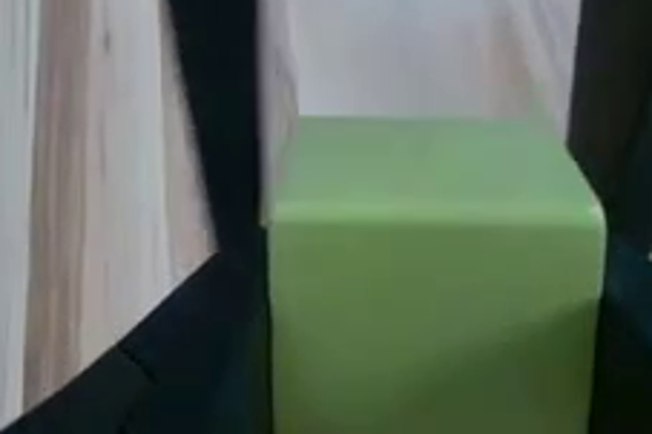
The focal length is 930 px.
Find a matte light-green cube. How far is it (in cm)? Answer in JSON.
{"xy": [435, 214], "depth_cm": 8.5}
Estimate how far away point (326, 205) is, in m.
0.086
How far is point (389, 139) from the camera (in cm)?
10.6
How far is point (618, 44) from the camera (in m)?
0.117
